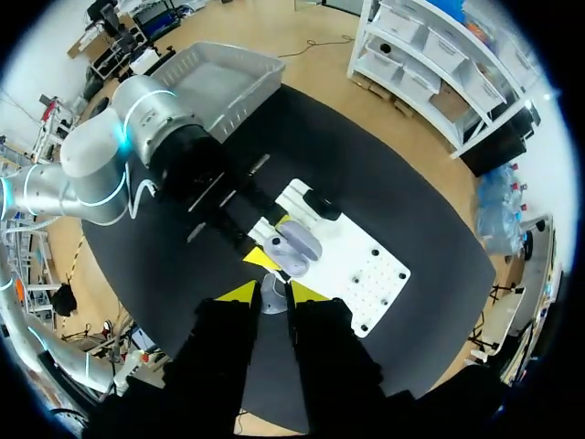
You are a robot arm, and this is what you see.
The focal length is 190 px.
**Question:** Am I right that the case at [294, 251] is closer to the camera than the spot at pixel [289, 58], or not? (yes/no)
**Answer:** Yes

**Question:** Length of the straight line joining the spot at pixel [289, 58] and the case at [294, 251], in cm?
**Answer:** 189.5 centimetres

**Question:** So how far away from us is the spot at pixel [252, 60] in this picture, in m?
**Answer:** 0.362 metres

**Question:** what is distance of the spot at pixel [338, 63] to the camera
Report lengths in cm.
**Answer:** 132.9 centimetres

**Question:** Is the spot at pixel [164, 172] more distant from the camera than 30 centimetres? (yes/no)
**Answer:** No

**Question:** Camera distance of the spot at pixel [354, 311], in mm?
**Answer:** 297 millimetres

